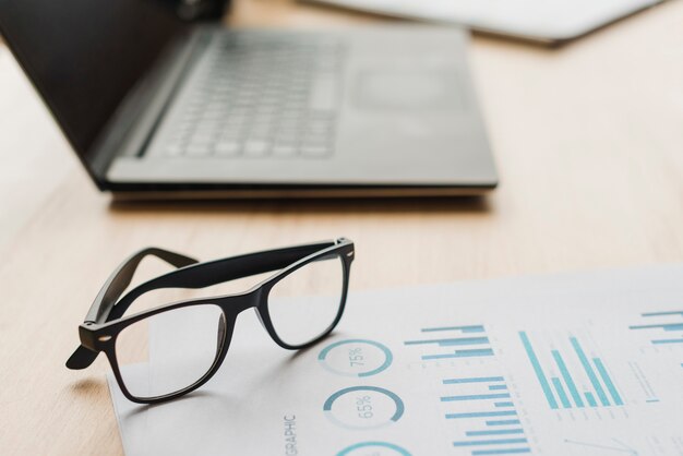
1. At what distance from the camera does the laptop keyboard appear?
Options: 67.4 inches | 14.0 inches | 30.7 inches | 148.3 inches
30.7 inches
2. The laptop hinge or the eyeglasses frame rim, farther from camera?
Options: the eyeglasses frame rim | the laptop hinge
the laptop hinge
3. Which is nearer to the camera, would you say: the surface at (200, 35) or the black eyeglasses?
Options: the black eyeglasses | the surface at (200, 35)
the black eyeglasses
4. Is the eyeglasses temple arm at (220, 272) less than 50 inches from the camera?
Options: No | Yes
Yes
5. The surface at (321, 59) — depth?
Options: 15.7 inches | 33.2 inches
33.2 inches
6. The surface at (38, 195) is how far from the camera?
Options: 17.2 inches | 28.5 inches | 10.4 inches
28.5 inches
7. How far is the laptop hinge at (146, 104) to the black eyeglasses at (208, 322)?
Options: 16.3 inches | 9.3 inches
9.3 inches
